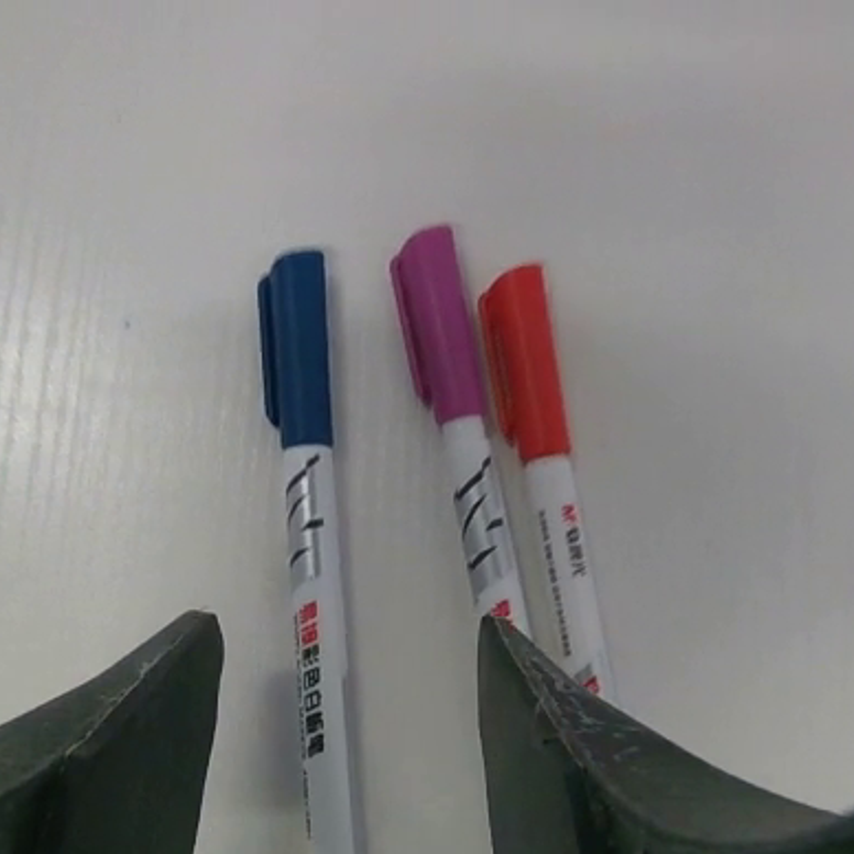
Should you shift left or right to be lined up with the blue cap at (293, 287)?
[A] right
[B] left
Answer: [B]
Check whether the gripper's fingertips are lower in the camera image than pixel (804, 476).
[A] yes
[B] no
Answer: [A]
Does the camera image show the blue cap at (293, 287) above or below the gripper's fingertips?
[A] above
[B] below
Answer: [A]
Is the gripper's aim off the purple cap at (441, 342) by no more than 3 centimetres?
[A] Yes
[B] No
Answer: [A]
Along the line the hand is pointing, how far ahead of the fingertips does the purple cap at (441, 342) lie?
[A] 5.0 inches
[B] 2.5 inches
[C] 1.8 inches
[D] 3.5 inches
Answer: [B]
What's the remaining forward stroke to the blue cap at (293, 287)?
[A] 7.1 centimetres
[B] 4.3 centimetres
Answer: [A]
